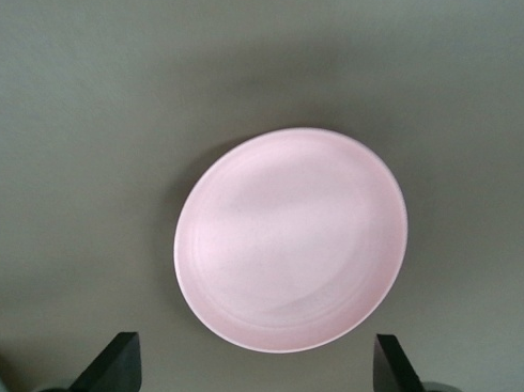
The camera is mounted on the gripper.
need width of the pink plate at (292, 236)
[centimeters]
19.7

